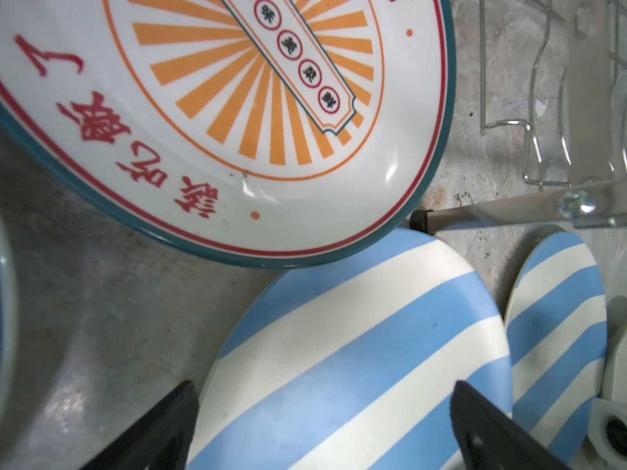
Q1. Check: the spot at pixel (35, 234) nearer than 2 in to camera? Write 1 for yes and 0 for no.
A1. 0

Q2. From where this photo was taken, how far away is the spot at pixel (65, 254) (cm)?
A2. 9.4

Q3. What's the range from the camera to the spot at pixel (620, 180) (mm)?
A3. 84

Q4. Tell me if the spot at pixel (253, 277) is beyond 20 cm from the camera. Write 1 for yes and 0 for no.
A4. 0

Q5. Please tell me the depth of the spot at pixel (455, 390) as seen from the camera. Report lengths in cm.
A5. 8.9

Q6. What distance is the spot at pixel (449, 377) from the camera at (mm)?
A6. 160

